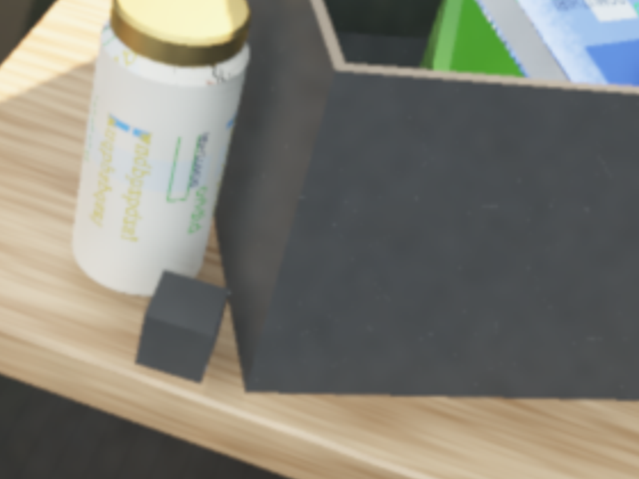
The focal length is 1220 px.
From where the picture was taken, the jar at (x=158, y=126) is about 49.0 centimeters away.
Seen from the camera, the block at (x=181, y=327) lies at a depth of 50.9 centimeters.
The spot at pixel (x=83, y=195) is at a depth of 53.6 centimeters.
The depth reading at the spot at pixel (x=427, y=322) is 52.1 centimeters.
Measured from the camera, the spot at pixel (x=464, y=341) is 53.3 centimeters away.
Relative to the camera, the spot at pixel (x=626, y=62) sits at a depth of 55.4 centimeters.
